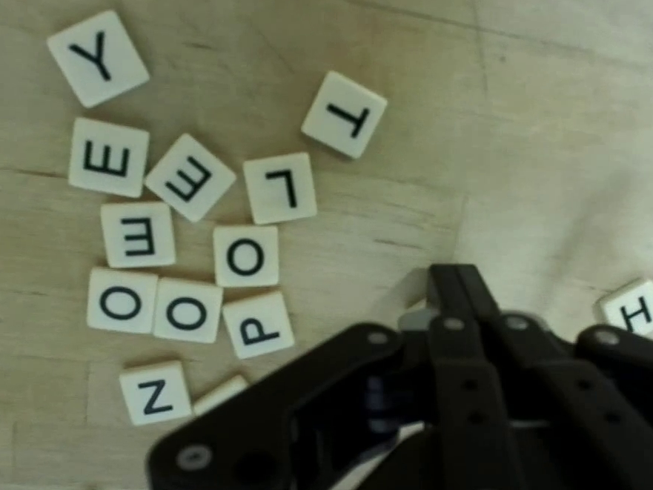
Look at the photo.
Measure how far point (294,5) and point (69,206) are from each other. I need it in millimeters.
Just about 84 millimeters.

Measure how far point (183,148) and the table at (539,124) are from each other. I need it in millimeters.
Just about 105 millimeters.

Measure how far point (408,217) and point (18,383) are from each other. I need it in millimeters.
Just about 130 millimeters.

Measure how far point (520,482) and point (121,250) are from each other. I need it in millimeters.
Just about 124 millimeters.

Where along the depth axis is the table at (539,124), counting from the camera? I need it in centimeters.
16.2 centimeters.

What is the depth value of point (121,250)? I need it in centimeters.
Approximately 15.8 centimeters.

